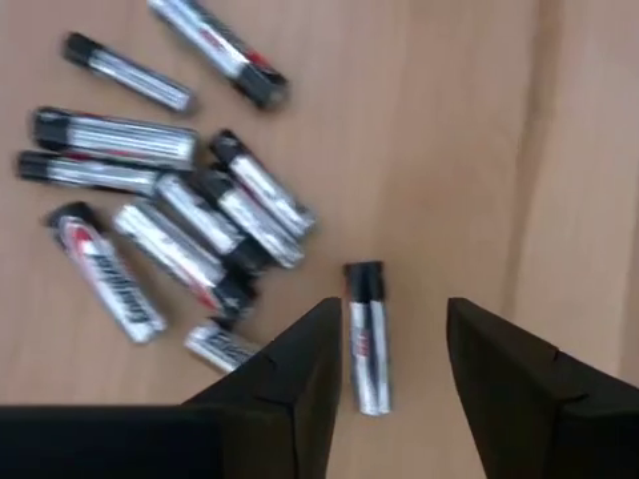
In terms of depth, which comes first from the camera: pixel column 281, row 144 or pixel column 481, row 346?
Pixel column 481, row 346

what depth is pixel column 163, row 312 at
5.9 inches

Which is further off, pixel column 145, row 437 or pixel column 270, row 103?
Pixel column 270, row 103

Determine whether pixel column 274, row 165 is positioned at a distance of less than 3.9 inches from the camera.
No

what is distance between pixel column 481, row 346 and pixel column 389, row 101
3.9 inches

